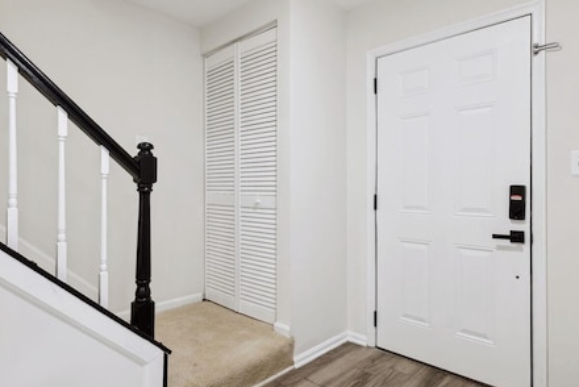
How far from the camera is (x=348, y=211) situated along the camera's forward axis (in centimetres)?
272

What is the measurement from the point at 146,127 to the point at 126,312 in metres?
1.38

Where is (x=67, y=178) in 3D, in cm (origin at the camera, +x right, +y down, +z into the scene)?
(-146, -10, 237)

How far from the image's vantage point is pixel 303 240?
239cm

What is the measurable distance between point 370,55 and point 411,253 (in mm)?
1396

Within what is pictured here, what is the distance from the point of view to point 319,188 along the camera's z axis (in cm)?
250

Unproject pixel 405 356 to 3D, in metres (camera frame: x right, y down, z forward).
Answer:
(0.78, 1.08, 2.42)

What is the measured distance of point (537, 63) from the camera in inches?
73.0

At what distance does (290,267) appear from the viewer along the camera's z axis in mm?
2325

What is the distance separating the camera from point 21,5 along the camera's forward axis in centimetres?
216

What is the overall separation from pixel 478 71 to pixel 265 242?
1.70 meters

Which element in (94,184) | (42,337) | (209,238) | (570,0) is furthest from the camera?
(209,238)

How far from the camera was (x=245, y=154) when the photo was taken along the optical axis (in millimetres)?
2672

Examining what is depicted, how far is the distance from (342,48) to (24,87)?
2.11 metres

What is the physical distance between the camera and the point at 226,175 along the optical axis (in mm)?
2857

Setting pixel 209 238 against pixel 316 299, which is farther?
pixel 209 238

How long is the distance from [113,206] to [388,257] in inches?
77.8

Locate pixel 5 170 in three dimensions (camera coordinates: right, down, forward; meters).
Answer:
(-1.68, -0.14, 2.15)

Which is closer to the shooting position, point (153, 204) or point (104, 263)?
point (104, 263)

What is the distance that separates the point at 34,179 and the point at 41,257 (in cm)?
48

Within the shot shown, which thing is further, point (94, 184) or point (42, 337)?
point (94, 184)

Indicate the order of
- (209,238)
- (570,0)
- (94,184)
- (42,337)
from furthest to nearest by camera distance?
1. (209,238)
2. (94,184)
3. (570,0)
4. (42,337)

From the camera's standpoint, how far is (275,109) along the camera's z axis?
2434 millimetres
